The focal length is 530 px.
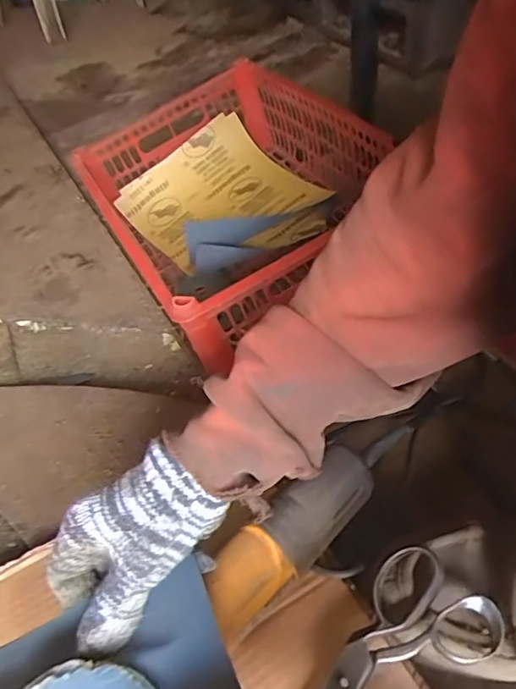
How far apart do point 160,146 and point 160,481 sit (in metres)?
0.632

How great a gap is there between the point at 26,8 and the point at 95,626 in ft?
7.306

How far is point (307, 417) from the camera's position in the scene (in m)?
0.340

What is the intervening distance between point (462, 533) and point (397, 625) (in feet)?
0.310

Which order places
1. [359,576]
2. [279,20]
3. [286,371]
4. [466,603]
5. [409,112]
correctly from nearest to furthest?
[286,371] < [466,603] < [359,576] < [409,112] < [279,20]

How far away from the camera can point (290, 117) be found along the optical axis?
0.787 metres

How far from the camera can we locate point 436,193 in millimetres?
270

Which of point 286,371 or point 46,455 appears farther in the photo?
point 46,455

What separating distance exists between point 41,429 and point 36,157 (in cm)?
64.7

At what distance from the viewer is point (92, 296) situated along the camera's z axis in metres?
0.734

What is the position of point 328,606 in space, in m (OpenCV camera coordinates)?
(0.055, 0.203, 0.413)

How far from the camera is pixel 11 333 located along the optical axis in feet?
2.319

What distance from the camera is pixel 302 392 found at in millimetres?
329

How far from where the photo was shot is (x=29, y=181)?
3.145ft

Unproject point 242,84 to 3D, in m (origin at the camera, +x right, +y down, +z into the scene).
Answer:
(-0.024, -0.402, 0.822)

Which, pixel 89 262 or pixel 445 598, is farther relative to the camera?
pixel 89 262

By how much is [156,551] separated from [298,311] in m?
0.170

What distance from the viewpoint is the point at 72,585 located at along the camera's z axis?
0.353 meters

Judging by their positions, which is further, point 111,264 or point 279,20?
point 279,20

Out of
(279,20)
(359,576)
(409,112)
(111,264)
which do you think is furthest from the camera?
(279,20)

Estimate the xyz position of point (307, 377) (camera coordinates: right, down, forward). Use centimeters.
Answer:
(3.0, 2.0, 32.6)

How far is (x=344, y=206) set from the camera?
2.436ft

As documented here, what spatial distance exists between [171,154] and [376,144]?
35.1cm
